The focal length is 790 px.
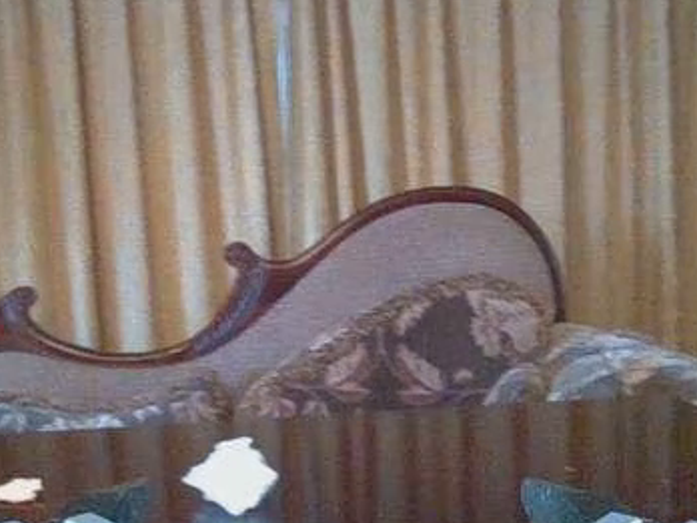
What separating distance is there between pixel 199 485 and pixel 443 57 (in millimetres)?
2178

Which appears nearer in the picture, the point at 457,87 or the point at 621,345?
the point at 621,345

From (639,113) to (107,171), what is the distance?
1703 millimetres

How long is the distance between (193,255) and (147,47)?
658 millimetres

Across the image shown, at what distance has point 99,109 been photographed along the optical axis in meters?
2.424

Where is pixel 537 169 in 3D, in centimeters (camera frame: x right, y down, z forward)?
(59.8, -29.1, 255.6)

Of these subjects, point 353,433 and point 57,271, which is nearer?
point 353,433

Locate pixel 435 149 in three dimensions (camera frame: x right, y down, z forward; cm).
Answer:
(27.4, -35.5, 254.9)

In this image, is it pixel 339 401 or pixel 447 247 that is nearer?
pixel 339 401

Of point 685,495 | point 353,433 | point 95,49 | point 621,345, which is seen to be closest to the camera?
point 685,495

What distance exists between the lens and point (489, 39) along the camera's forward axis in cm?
254.8

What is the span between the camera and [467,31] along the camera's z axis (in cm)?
254.2

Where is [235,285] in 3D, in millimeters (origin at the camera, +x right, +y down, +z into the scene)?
(-288, 62, 1982)

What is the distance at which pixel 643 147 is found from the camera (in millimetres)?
2606

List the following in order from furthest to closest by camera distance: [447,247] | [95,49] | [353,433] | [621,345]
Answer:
[95,49] > [447,247] > [621,345] > [353,433]

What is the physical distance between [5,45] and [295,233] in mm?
1070

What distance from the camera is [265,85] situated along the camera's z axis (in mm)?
2452

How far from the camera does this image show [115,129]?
7.966ft

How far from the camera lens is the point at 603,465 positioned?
23.86 inches

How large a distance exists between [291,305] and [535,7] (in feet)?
4.264

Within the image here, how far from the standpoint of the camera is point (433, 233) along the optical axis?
195.5 cm

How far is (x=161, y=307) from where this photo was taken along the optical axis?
8.144ft

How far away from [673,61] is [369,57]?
3.176ft
